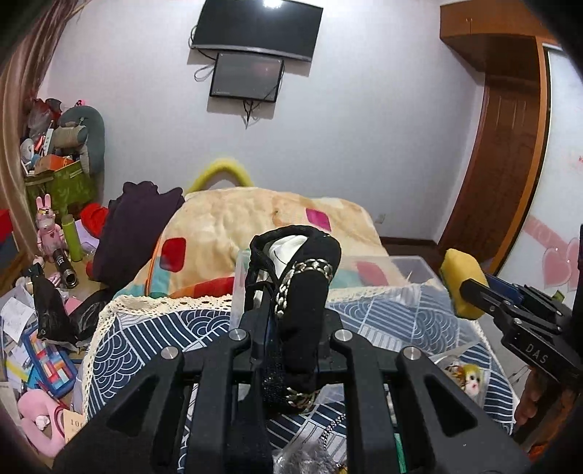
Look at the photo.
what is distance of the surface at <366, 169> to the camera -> About 156.3 cm
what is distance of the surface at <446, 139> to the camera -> About 153.8 cm
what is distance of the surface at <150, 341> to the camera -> About 20.0 cm
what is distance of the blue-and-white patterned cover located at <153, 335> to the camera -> About 20.7 cm
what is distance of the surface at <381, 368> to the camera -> About 6.6 cm
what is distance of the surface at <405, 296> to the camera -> About 31.1 cm
